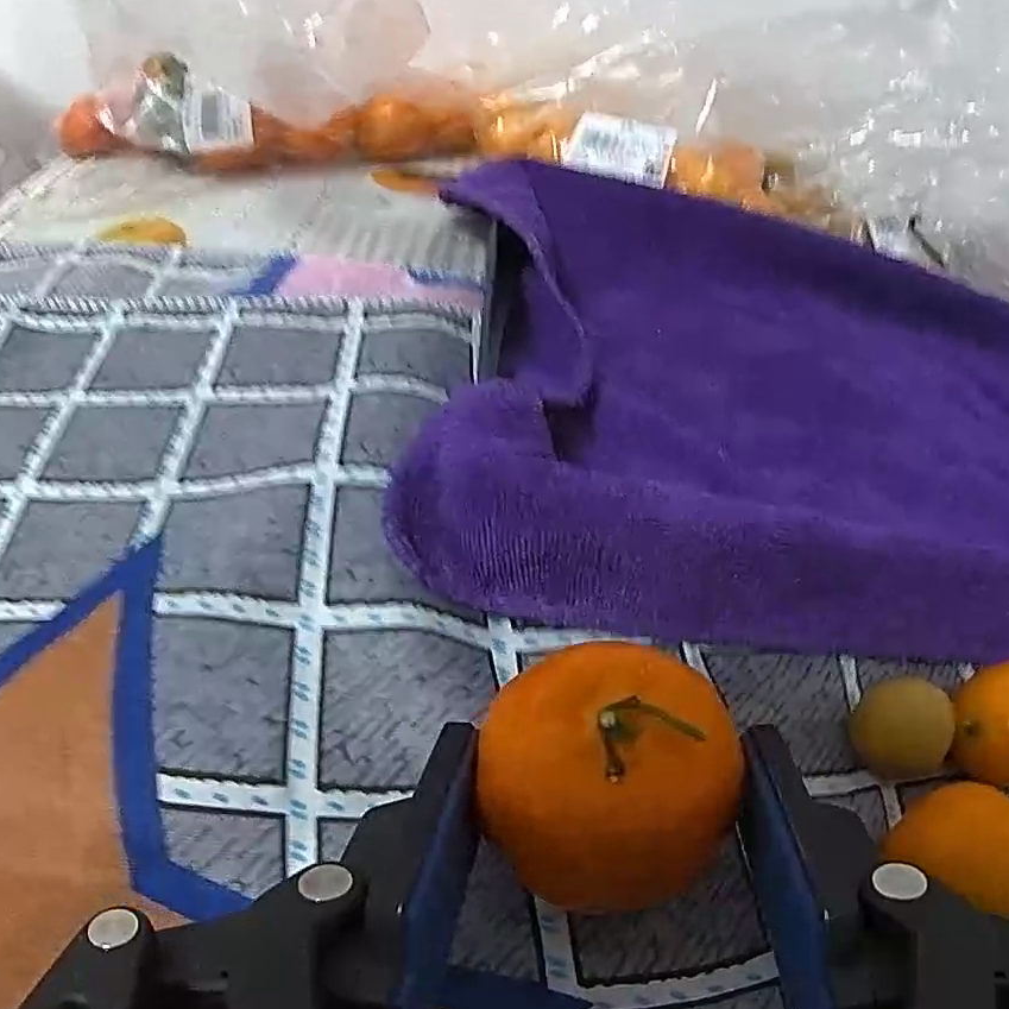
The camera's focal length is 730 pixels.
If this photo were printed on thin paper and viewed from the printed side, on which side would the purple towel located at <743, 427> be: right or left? Right.
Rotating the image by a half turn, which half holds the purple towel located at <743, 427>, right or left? Left.
